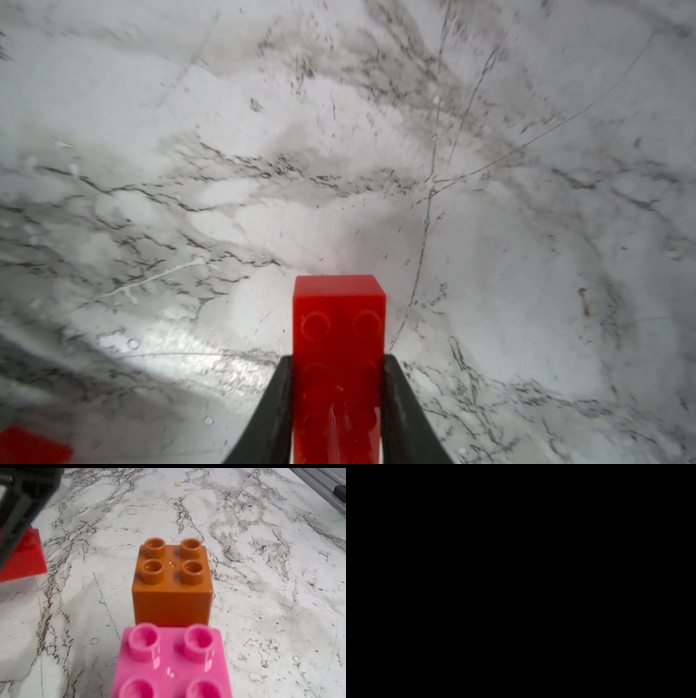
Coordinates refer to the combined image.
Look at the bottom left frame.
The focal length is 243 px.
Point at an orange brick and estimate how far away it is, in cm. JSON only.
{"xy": [171, 583], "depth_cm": 9.3}
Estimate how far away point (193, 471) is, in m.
0.392
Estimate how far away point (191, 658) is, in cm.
7.4
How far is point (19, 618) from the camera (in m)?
0.158
